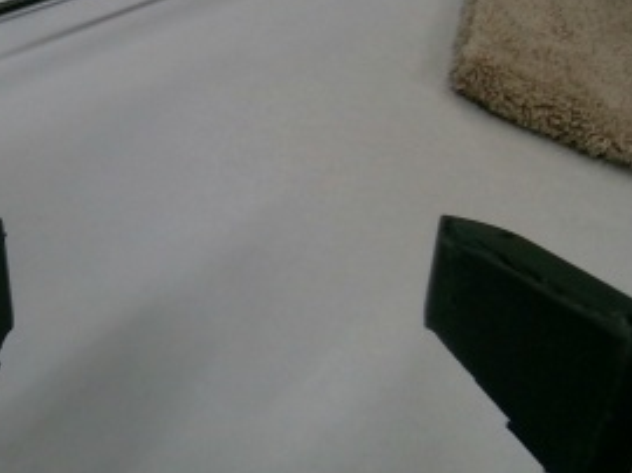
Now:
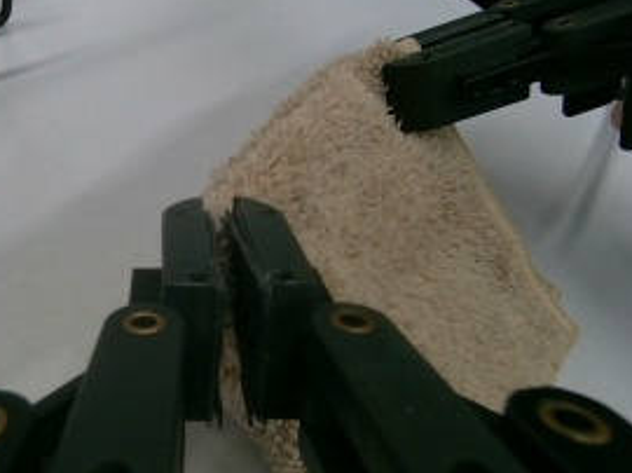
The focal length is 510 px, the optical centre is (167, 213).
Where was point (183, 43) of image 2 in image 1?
out of view
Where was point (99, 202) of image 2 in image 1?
[396, 18]
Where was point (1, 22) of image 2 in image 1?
out of view
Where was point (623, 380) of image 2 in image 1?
out of view
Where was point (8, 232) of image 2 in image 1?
[346, 32]
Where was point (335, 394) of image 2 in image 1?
on the gripper
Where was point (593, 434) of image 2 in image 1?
on the gripper
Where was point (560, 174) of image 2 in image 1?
out of view
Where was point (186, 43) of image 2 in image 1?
out of view
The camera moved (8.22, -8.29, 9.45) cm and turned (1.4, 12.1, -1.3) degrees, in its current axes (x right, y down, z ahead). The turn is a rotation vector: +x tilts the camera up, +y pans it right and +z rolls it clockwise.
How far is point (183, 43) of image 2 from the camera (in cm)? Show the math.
Match in image 1: out of view, so can't triangulate
Estimated depth ≈ 23.8 cm
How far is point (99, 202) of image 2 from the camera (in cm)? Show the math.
Match in image 1: (396, 18)
Lens distortion: small
With the camera's turn undone = (396, 18) rotated by (-1.4, -12.1, 1.3) degrees = (279, 48)
Disparity in x = 279 - 99 = 180 px
Pixels from centre = 279 - 167 = 112 px
Depth = (focal length × move right - pixels from centre × move ahead) / disparity = (510 × 8.22 - 112 × 9.45) / 180 = (4192.2 - 1058.4) / 180 = 3133.8 / 180 = 17.4 cm
